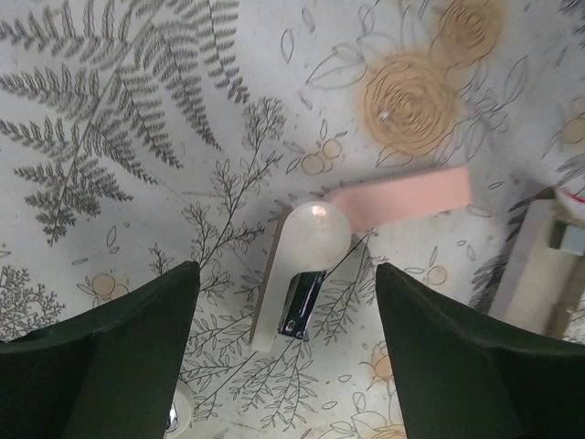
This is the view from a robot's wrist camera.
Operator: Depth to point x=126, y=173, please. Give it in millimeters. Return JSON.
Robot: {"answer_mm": 148}
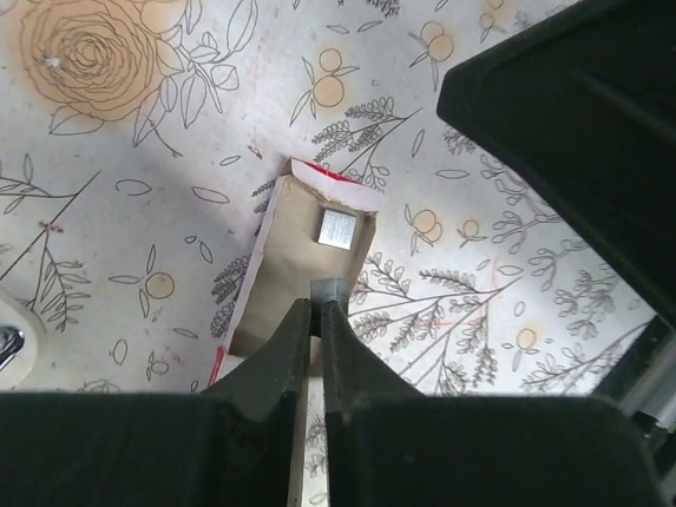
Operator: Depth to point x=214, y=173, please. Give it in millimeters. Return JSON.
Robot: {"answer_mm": 154}
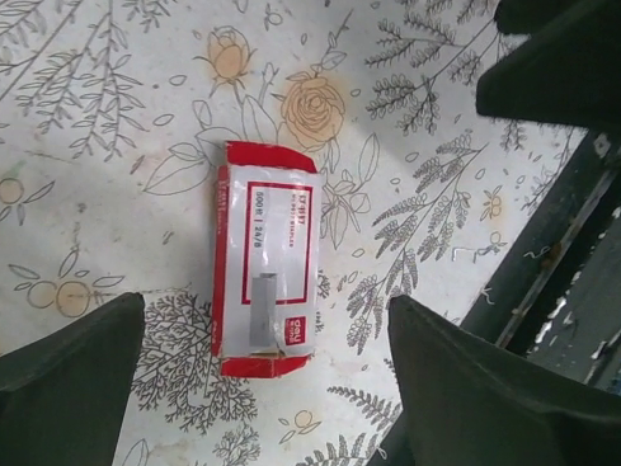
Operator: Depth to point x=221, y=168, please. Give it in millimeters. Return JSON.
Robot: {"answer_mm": 174}
